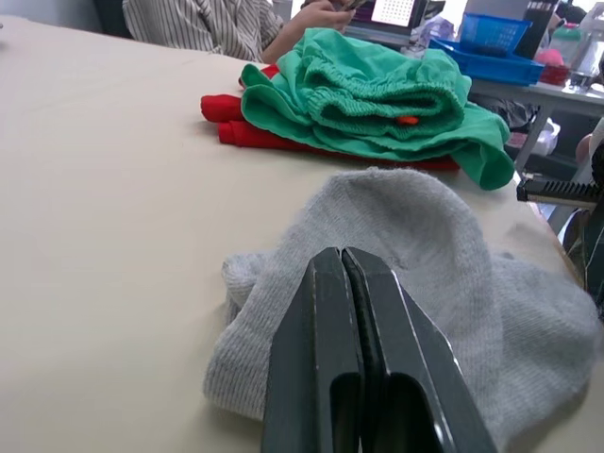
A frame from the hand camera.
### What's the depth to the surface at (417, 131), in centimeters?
28.8 centimeters

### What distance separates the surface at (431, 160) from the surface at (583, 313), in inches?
7.2 inches

